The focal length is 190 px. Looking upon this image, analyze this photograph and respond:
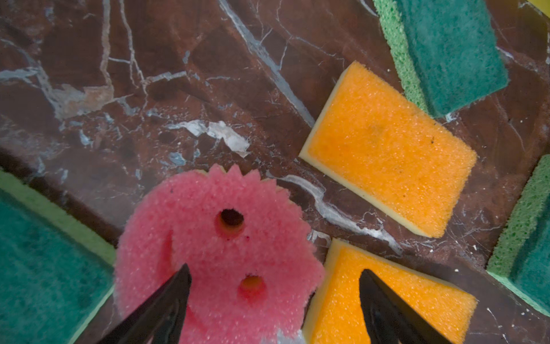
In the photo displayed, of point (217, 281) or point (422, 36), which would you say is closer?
point (217, 281)

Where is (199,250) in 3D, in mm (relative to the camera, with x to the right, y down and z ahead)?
(-37, 37, 97)

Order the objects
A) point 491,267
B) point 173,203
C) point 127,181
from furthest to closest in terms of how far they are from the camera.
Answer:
point 491,267
point 127,181
point 173,203

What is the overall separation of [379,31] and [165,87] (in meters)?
0.168

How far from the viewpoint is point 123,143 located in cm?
12.6

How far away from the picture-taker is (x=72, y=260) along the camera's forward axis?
0.104 meters

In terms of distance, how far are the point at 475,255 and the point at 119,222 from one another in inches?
11.24

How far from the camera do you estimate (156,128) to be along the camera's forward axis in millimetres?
129

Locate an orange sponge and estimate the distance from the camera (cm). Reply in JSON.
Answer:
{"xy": [428, 298], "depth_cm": 14.0}

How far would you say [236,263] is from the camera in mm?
99

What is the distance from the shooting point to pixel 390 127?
135mm

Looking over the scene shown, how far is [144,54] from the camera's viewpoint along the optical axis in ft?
0.417

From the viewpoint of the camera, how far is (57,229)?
0.107m

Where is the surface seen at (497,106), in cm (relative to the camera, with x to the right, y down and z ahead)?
(20.2, -5.5, 17.4)

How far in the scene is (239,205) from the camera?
3.92 inches

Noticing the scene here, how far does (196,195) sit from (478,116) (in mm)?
240

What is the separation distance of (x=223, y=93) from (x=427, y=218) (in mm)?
169

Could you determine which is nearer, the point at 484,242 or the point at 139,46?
the point at 139,46
